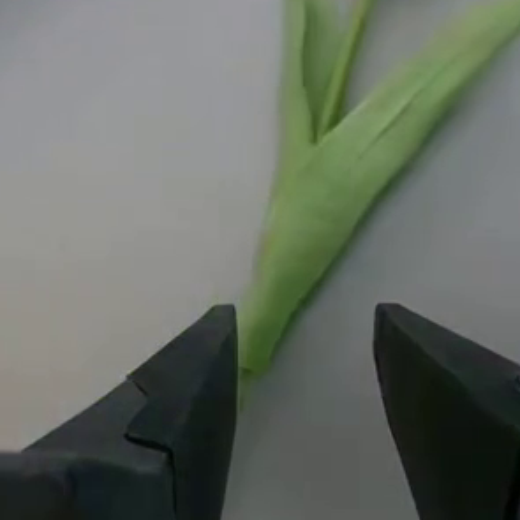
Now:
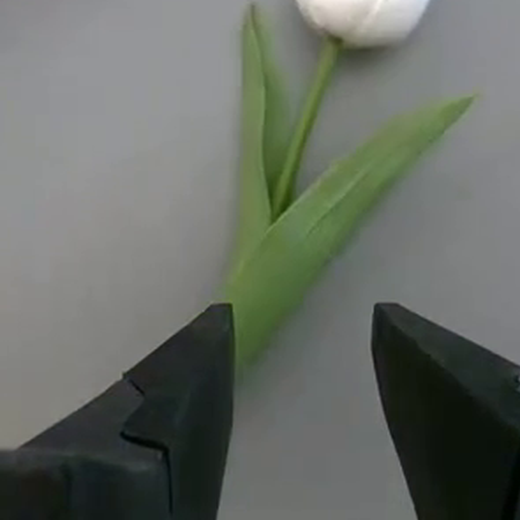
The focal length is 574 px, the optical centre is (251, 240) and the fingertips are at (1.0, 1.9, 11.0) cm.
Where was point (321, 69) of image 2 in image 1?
out of view
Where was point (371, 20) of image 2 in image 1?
out of view
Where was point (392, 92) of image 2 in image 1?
[455, 0]
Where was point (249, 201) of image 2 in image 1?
[291, 125]
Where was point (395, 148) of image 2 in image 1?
[464, 50]
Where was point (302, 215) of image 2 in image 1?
[351, 136]
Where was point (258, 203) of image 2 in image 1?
[300, 125]
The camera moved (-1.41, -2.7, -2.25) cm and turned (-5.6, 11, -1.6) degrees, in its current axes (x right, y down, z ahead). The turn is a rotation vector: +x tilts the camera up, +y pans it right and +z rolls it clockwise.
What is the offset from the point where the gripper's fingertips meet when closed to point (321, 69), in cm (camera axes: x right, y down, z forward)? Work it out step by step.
Same point in image 1: out of view, so can't triangulate
Depth ≈ 14.8 cm
Right of the camera = (x - centre x) × depth / focal length = (321 - 251) × 14.8 / 574 = 1.8 cm
Down from the camera = (y - centre y) × depth / focal length = (69 - 240) × 14.8 / 574 = -4.4 cm
Offset = (right, down, depth) - fingertips = (1.8, -4.4, 14.8) - (1.0, 1.9, 11.0) = (0.8, -6.3, 3.8) cm
Between the fingers? no
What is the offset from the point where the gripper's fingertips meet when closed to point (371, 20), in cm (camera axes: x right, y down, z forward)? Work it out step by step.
Same point in image 1: out of view, so can't triangulate
Depth ≈ 13.7 cm
Right of the camera = (x - centre x) × depth / focal length = (371 - 251) × 13.7 / 574 = 2.9 cm
Down from the camera = (y - centre y) × depth / focal length = (20 - 240) × 13.7 / 574 = -5.3 cm
Offset = (right, down, depth) - fingertips = (2.9, -5.3, 13.7) - (1.0, 1.9, 11.0) = (1.9, -7.2, 2.7) cm
Between the fingers? no
